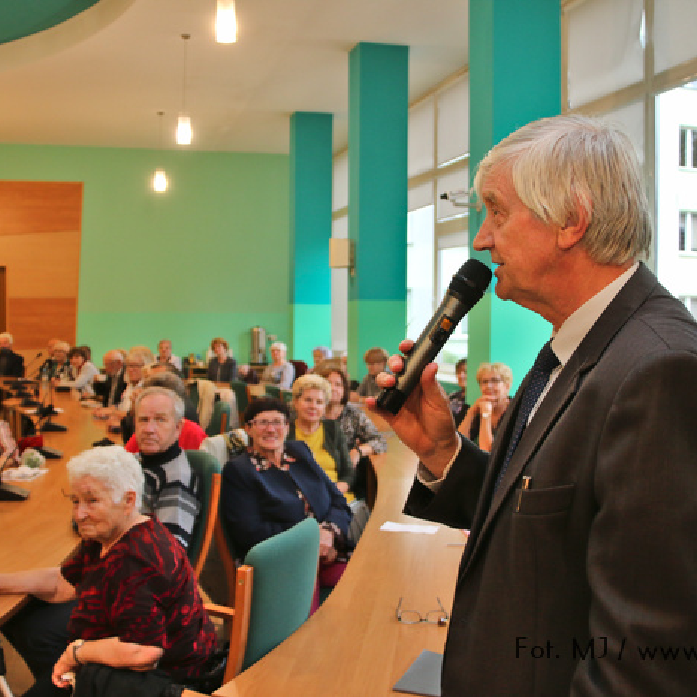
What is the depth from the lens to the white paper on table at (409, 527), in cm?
315.7
